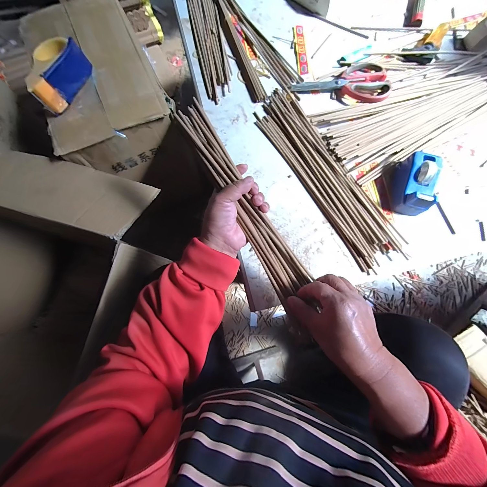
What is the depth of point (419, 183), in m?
0.368
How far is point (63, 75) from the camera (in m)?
0.443
